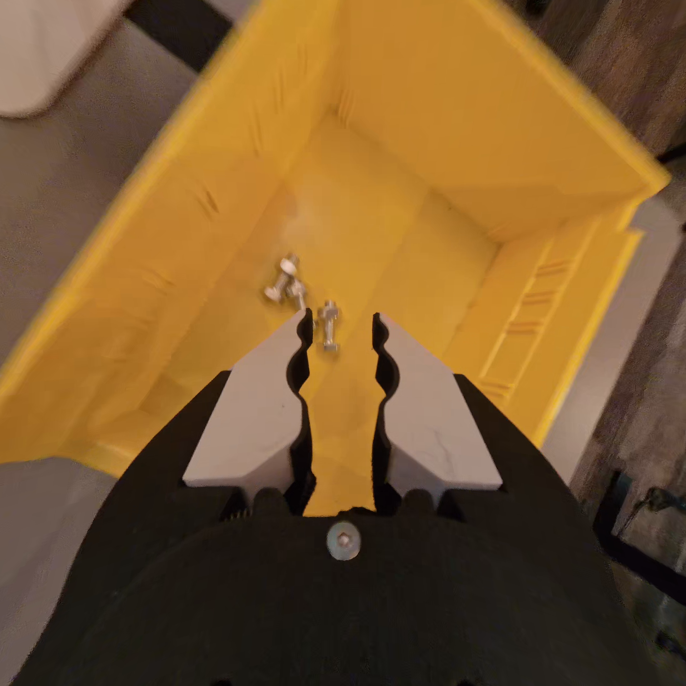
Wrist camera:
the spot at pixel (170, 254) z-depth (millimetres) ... 139
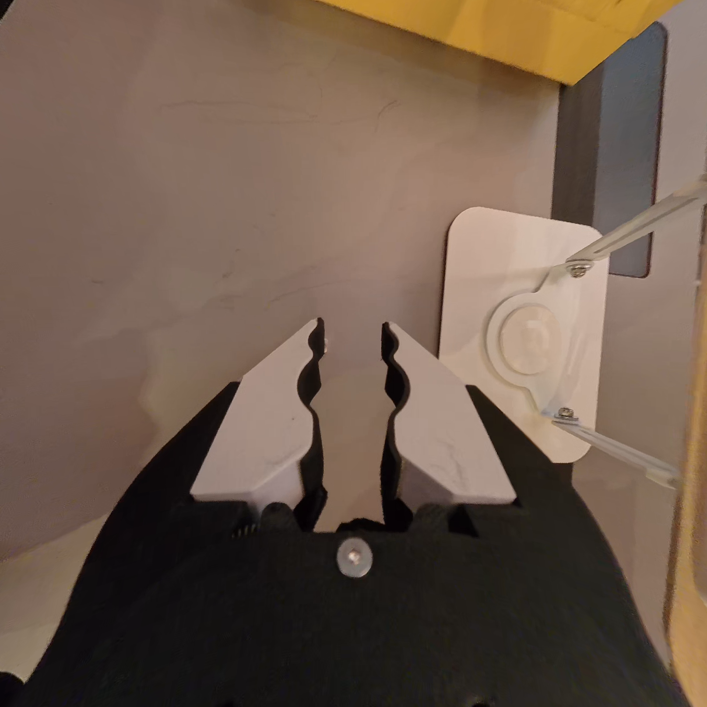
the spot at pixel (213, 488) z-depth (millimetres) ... 64
